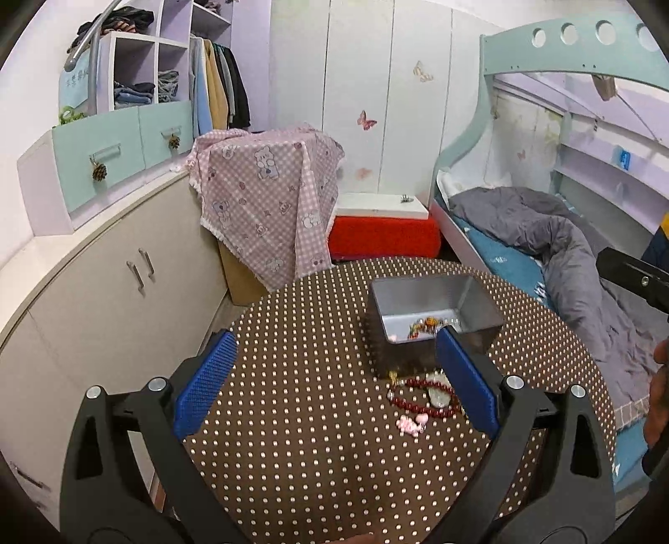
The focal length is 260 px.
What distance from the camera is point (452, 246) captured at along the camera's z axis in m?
1.359

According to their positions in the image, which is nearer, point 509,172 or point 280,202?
point 280,202

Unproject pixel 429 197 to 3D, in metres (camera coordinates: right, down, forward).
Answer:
(0.661, -0.435, 1.711)

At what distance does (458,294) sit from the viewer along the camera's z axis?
32.1 cm

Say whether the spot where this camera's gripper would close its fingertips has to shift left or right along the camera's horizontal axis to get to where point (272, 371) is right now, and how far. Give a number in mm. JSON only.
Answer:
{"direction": "left", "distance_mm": 69}

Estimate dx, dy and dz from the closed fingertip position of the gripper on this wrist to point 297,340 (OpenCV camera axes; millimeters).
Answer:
(-45, 62, 168)

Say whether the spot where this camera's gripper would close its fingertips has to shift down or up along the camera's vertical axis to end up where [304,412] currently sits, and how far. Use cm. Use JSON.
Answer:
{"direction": "down", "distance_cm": 11.5}

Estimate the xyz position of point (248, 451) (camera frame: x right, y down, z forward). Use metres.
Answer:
(-0.080, 0.175, 0.178)

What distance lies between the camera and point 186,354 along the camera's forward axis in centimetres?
86.1

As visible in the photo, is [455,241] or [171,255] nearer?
[171,255]

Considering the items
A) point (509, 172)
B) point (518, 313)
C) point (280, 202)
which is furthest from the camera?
point (509, 172)

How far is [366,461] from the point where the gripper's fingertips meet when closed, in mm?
154

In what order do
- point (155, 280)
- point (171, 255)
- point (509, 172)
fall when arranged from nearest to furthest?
point (155, 280)
point (171, 255)
point (509, 172)

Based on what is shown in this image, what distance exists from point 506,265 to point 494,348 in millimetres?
841

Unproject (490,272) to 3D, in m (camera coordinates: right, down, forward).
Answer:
(0.649, 0.055, 0.950)

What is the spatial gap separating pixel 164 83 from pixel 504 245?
1711 mm

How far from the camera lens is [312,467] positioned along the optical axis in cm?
17.1

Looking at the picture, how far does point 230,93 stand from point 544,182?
2322 mm

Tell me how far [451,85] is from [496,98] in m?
0.366

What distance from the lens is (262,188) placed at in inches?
37.42

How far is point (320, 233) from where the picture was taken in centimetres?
99.2

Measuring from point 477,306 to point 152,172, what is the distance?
103.1 centimetres

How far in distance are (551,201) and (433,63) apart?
1.153 m

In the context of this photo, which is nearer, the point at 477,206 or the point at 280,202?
the point at 280,202

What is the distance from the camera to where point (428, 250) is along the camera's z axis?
1539 millimetres

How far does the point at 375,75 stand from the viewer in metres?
1.281

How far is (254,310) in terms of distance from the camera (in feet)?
1.105
